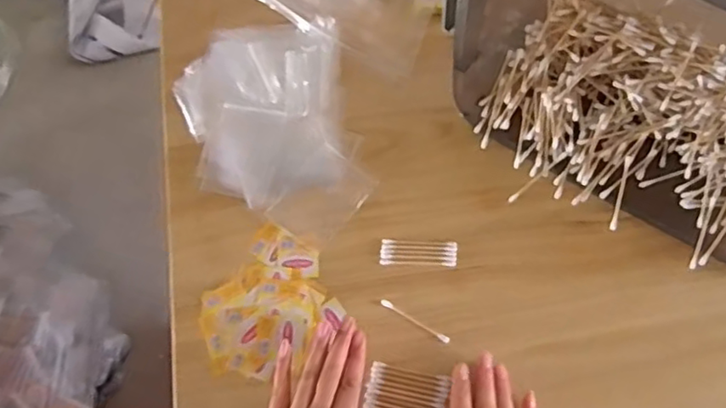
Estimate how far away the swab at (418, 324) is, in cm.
56.6
